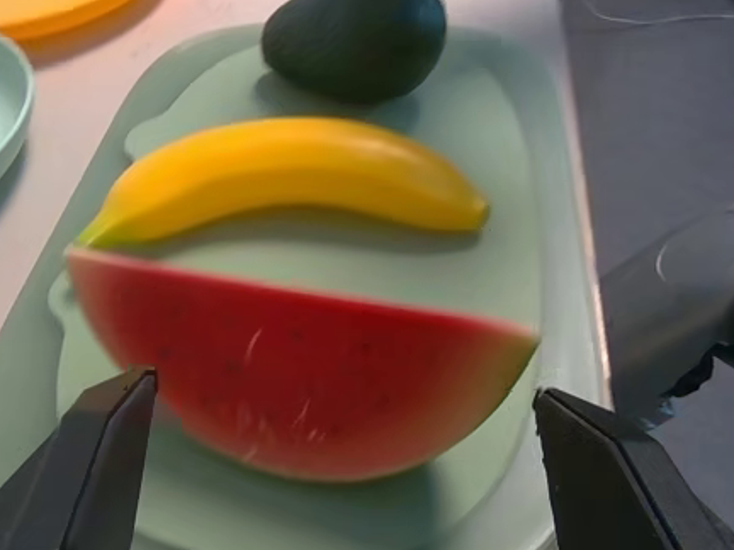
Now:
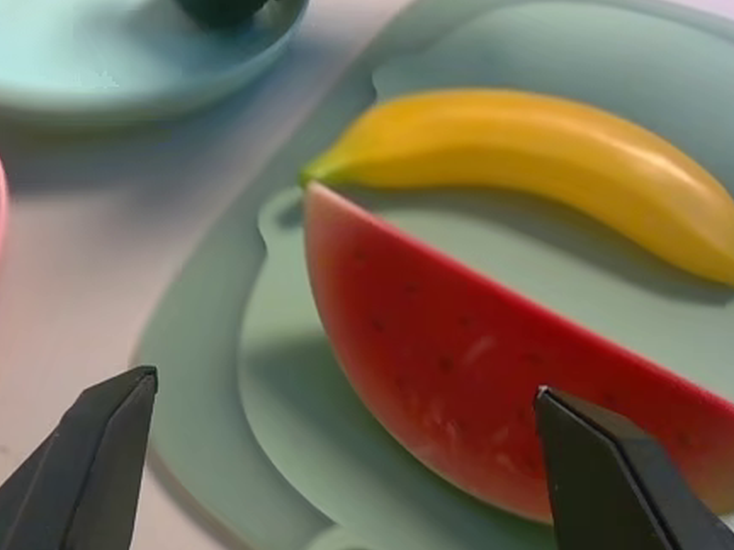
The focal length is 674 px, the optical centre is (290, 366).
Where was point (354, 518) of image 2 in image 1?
[207, 541]
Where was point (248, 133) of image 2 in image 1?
[19, 226]
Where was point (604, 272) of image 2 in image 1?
[370, 252]
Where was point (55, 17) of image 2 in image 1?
out of view
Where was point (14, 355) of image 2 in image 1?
out of view
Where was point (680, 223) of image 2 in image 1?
[414, 191]
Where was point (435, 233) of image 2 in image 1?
[216, 263]
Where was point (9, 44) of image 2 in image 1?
out of view
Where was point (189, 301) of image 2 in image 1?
[0, 397]
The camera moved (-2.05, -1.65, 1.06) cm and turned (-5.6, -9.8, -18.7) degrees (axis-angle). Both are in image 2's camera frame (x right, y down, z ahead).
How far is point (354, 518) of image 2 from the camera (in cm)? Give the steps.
In image 1: (207, 541)
Lens distortion: small
Without the rotation = (207, 541) rotated by (5.6, 9.8, 18.7) degrees = (282, 455)
Disparity in x = 282 - 354 = -72 px
Pixels from centre = 282 - 290 = -8 px
Depth = (focal length * move right - pixels from centre * move ahead) / disparity = (674 * (-2.05) - (-8) * 1.06) / (-72) = (-1381.7 - (-8.48)) / (-72) = -1373.22 / (-72) = 19.1 cm
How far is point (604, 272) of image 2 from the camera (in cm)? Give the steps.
In image 1: (370, 252)
Lens distortion: small
Without the rotation = (370, 252) rotated by (5.6, 9.8, 18.7) degrees = (537, 231)
Disparity in x = 537 - 604 = -67 px
Pixels from centre = 537 - 290 = 247 px
Depth = (focal length * move right - pixels from centre * move ahead) / disparity = (674 * (-2.05) - 247 * 1.06) / (-67) = (-1381.7 - 261.82) / (-67) = -1643.52 / (-67) = 24.5 cm
